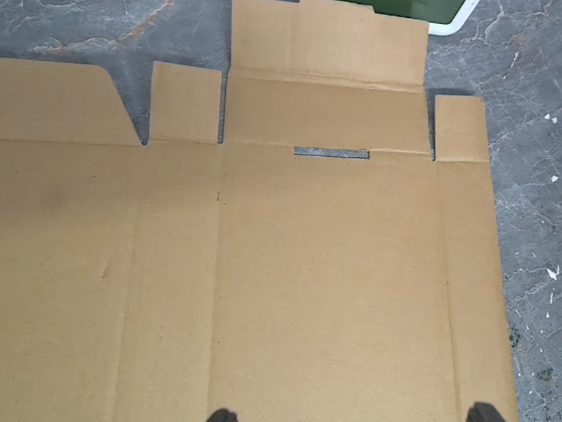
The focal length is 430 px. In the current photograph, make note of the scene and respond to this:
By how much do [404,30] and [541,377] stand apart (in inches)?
10.40

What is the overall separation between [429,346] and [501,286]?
0.071 meters

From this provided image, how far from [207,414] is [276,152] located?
0.165 m

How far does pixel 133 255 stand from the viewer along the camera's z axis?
0.969 ft

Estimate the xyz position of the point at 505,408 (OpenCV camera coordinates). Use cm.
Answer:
(15.7, 12.8, 28.1)

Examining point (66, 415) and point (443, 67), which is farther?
point (443, 67)

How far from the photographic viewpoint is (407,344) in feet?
0.946

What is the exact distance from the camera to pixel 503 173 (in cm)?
32.4

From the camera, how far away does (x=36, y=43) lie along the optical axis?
0.327 metres

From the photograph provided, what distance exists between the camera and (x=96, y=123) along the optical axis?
30.7 cm

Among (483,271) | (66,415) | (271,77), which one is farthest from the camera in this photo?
(271,77)

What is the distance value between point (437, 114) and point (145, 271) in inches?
9.31

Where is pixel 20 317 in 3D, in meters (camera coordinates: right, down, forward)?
(-0.149, 0.057, 0.285)

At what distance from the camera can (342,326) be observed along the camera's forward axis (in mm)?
290

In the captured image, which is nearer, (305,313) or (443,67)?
(305,313)

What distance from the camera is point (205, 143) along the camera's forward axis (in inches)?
12.38

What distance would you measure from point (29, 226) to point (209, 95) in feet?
0.439

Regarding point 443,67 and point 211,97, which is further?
point 443,67

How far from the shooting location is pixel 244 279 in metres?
0.294

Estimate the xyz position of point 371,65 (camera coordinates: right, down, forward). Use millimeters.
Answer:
(73, -108, 328)

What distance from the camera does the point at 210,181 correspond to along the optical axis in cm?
30.8

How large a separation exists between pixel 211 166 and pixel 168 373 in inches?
4.99

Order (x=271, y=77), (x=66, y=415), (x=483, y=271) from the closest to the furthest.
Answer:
(x=66, y=415) < (x=483, y=271) < (x=271, y=77)
